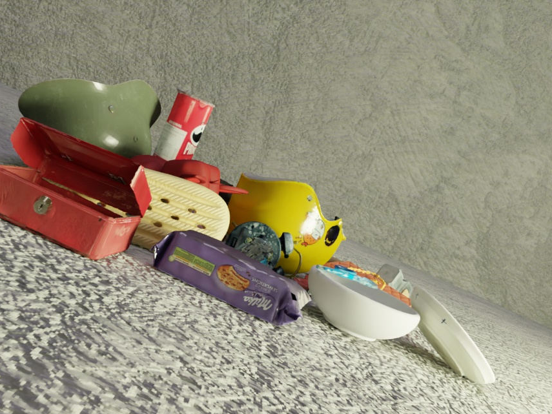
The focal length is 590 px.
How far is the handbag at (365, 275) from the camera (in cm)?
109.9
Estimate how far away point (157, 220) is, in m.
0.803
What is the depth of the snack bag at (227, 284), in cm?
76.3
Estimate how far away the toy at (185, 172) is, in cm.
96.5
